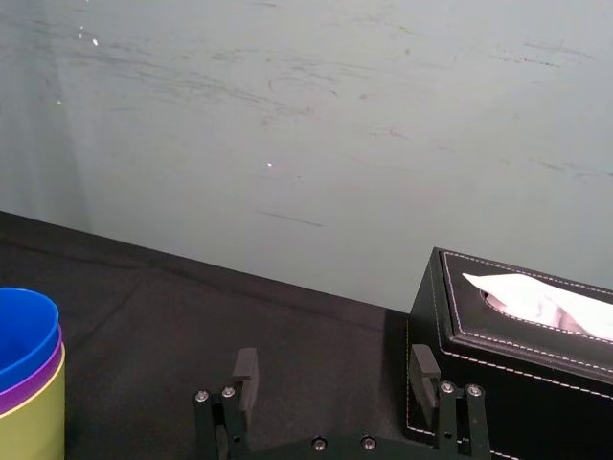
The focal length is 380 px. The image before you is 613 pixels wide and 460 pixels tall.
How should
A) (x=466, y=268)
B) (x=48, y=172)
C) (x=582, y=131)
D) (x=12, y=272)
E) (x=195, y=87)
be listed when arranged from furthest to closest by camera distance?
1. (x=48, y=172)
2. (x=195, y=87)
3. (x=582, y=131)
4. (x=12, y=272)
5. (x=466, y=268)

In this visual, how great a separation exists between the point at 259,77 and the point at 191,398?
47.7 centimetres

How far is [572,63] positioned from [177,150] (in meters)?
0.60

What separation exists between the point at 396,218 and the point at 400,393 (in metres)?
0.37

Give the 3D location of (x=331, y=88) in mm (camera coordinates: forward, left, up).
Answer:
(564, -32, 221)

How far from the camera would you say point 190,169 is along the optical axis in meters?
0.67

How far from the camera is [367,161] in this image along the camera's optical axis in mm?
598

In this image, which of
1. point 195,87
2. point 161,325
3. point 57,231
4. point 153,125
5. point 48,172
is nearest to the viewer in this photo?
point 161,325

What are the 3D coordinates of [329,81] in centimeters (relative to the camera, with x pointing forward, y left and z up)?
(56.1, -2.9, 23.0)

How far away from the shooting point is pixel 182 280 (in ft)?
1.27

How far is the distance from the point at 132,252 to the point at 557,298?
404 mm

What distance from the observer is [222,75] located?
0.59 metres

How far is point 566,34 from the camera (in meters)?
0.47

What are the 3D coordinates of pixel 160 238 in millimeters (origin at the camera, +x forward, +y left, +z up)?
(750, 299, -4)

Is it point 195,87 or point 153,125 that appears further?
point 153,125

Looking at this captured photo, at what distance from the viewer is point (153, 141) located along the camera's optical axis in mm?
663

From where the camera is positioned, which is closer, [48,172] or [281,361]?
[281,361]

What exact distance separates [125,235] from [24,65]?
341mm

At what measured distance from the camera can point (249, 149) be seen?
2.074 feet

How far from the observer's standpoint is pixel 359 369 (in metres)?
0.32

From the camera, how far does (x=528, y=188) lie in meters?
0.56

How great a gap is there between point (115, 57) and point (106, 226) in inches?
12.96

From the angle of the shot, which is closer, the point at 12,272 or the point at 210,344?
the point at 210,344
